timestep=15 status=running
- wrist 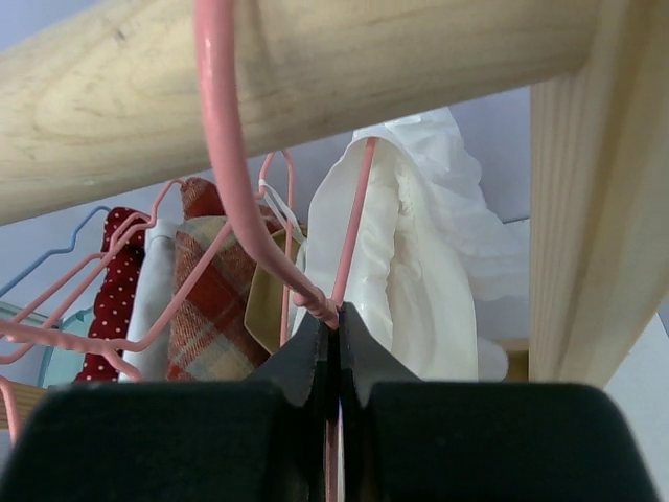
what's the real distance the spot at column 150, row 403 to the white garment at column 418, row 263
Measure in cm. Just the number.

20.1

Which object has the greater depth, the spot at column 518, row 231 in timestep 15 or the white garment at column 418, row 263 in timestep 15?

spot at column 518, row 231 in timestep 15

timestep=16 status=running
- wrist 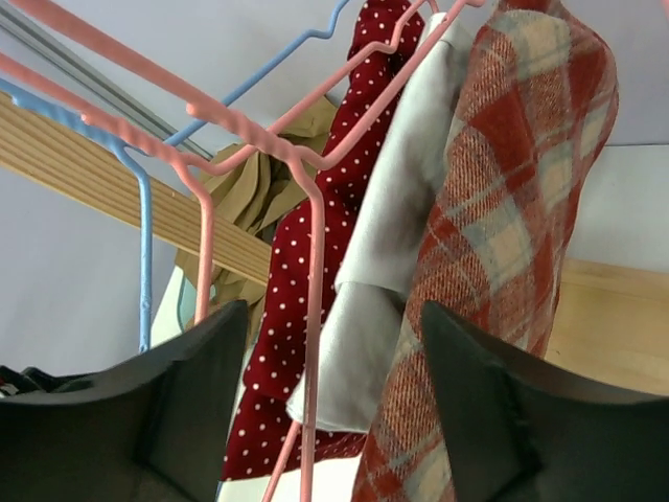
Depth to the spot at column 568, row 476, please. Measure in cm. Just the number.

5.9

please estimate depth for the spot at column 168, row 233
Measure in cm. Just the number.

38.3

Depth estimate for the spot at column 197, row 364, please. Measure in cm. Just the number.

9.4

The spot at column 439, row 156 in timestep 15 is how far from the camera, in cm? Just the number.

24.7

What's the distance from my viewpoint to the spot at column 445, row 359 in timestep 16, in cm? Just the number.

11.6

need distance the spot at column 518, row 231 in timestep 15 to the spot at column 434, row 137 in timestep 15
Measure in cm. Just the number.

42.9

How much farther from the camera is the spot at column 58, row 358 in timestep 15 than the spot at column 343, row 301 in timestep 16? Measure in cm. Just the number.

56.1

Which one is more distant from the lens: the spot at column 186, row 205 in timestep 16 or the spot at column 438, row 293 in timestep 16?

spot at column 186, row 205 in timestep 16

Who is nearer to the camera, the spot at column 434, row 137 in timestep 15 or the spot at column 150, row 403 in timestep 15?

spot at column 150, row 403 in timestep 15

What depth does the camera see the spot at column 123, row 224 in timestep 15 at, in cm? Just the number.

39.5

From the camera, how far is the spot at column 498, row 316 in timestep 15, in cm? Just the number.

56.1

